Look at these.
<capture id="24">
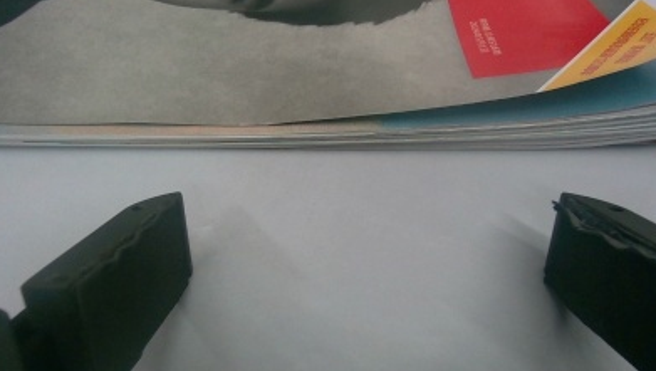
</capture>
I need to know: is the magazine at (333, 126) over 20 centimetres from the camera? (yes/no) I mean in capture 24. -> No
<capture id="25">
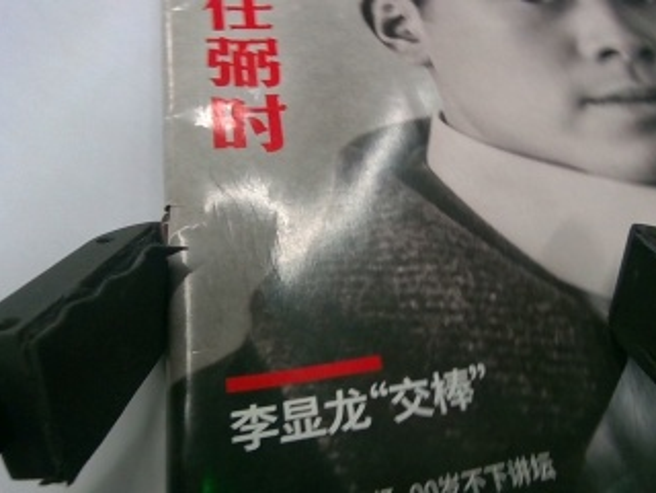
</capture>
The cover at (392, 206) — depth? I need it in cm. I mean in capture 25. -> 9.2 centimetres
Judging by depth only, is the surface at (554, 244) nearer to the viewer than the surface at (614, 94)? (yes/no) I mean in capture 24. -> Yes
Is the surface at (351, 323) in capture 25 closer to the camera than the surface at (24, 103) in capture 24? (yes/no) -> Yes
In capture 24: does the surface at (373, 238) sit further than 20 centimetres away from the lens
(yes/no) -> No
